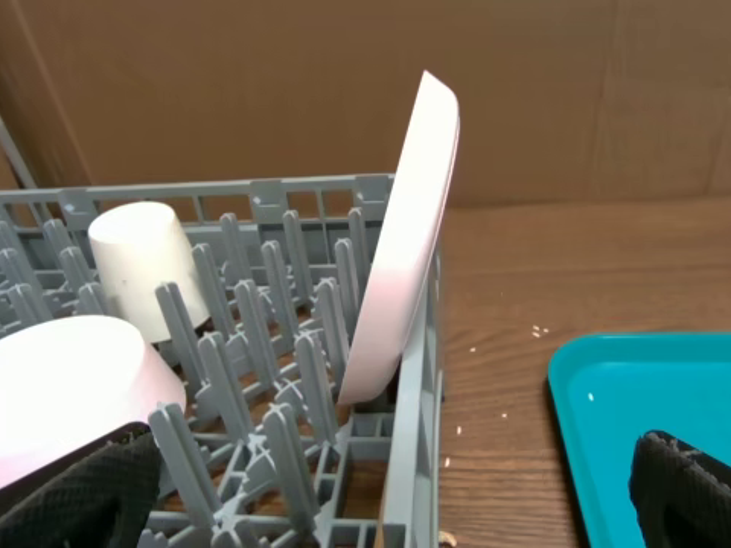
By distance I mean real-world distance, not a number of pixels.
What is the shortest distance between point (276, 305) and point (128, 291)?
0.103 metres

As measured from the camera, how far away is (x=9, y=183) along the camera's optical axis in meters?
0.655

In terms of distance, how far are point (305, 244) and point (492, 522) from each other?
0.254 m

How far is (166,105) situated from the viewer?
59.2 centimetres

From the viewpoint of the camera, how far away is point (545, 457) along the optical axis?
280 millimetres

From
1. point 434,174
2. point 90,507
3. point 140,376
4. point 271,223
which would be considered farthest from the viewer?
point 271,223

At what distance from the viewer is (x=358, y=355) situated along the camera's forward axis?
204 mm

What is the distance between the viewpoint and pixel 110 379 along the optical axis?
0.241 m

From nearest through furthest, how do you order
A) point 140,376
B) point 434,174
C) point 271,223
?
point 434,174, point 140,376, point 271,223

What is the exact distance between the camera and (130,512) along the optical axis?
0.291 feet

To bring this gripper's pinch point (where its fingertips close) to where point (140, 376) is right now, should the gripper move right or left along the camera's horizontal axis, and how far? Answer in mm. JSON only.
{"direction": "left", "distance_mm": 115}

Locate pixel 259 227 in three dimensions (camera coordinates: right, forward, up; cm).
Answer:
(-9.0, 43.3, 4.0)

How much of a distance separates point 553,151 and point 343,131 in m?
0.246

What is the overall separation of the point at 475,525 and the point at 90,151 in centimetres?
62.2

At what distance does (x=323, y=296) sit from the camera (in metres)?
0.269

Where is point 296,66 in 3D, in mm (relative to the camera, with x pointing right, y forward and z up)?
(-75, 549, 228)

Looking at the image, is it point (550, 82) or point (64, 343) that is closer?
point (64, 343)

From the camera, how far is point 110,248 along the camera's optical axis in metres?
0.344

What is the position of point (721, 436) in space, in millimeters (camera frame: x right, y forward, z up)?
(208, 274, -95)

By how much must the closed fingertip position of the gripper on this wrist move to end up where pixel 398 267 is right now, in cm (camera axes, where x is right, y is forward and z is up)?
(0.8, 10.0, 3.7)

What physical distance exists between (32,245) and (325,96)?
32.9 cm

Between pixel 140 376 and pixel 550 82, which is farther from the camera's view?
pixel 550 82

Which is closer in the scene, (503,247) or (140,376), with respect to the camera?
(140,376)

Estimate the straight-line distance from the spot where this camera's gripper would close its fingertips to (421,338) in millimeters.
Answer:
112

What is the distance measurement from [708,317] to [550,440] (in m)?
0.192

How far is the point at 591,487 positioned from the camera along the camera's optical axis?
25.5cm

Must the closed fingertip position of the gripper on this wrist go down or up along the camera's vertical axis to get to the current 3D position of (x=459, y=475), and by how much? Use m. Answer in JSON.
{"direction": "down", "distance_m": 0.081}
